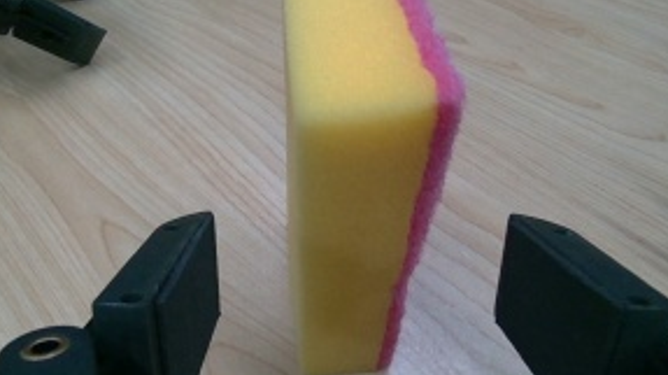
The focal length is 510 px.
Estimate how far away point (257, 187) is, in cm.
22.2
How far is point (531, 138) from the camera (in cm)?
24.2
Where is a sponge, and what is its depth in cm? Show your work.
Position in the image: (354, 164)
Edge pixels: (289, 165), (448, 161)
Span in pixels = sqrt((448 - 289)^2 + (165 - 161)^2) = 159 px
Actual span ≈ 3.0 cm
Depth = focal length * actual span / span in pixels = 510 * 3.0 / 159 = 9.6 cm
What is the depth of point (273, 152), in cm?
23.6
